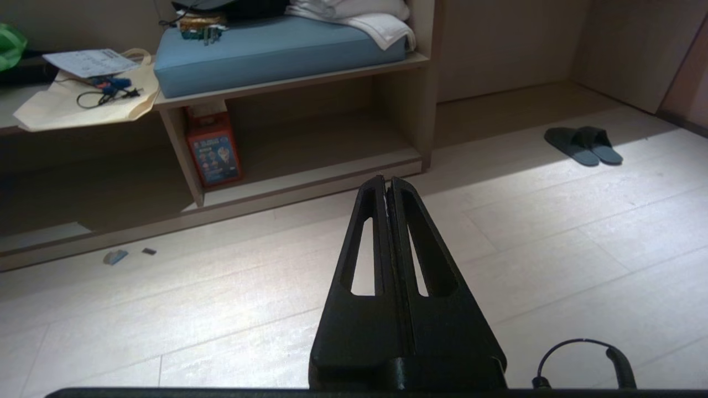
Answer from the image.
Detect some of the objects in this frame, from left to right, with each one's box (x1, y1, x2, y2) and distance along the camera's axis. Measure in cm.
white paper sheet: [43, 49, 140, 78], 106.3 cm
blue cushion: [155, 16, 405, 98], 96.3 cm
red box: [186, 112, 243, 187], 113.2 cm
white folded towel: [285, 6, 417, 51], 104.4 cm
dark slipper: [544, 127, 600, 166], 145.0 cm
dark slipper: [578, 126, 623, 165], 144.9 cm

